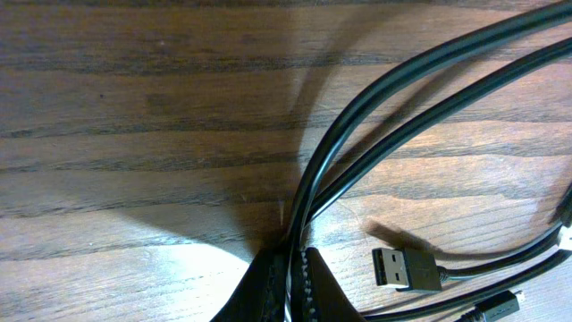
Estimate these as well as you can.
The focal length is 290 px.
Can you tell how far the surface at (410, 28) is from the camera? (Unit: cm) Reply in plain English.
Looking through the camera, the surface at (410, 28) is about 6 centimetres away.
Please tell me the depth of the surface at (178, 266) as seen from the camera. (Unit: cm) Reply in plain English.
In this image, the depth of the surface at (178, 266) is roughly 9 centimetres.
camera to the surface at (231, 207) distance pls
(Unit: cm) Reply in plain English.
Relative to the camera, the surface at (231, 207) sits at a depth of 8 centimetres.
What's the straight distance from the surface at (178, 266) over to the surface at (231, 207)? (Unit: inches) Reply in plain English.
As the crow flies, the surface at (178, 266) to the surface at (231, 207) is 1 inch.
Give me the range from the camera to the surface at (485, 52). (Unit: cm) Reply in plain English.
In camera coordinates, the surface at (485, 52) has a depth of 7 centimetres.
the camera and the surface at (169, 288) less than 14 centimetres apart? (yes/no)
Yes.
